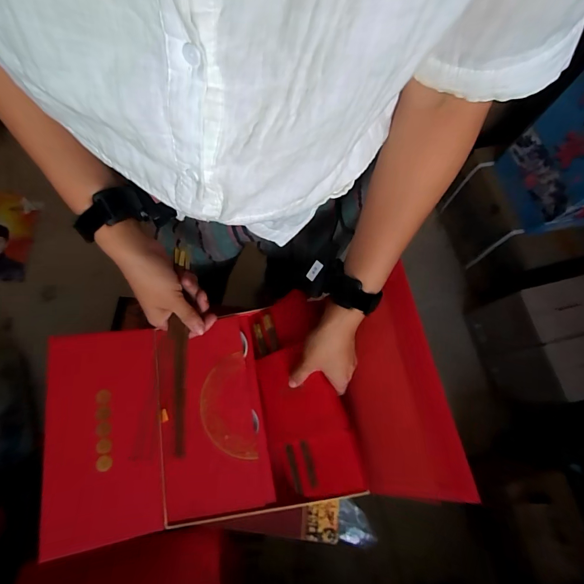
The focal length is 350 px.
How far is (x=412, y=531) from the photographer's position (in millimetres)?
1217

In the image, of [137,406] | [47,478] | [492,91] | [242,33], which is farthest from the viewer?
[137,406]

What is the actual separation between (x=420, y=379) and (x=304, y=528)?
0.315 m

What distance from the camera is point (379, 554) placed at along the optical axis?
3.906 ft

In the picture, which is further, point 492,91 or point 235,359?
point 235,359

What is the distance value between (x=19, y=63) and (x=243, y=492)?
52.1cm

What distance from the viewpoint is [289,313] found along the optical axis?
525 millimetres

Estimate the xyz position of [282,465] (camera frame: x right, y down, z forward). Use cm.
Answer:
(-1.6, 25.5, 50.9)

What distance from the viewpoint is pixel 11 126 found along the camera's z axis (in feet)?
1.025

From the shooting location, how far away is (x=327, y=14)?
0.160 m

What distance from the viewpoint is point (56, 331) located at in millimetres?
1211

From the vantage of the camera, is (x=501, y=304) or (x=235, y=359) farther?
(x=501, y=304)

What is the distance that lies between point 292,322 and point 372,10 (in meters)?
0.407

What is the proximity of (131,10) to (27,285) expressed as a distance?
1.456 metres

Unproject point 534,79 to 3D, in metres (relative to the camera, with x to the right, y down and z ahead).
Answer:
(0.171, -0.152, 0.259)

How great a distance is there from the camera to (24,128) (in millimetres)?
312

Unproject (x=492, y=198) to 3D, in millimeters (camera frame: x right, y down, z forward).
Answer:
(620, -291, 1126)

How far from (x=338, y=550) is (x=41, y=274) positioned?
1.482 metres

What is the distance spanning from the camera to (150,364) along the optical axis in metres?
0.537

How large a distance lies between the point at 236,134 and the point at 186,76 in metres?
0.042

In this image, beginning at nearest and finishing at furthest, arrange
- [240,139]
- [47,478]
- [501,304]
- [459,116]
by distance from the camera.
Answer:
1. [240,139]
2. [459,116]
3. [47,478]
4. [501,304]

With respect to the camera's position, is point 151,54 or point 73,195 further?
point 73,195

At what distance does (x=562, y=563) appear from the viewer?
3.110ft
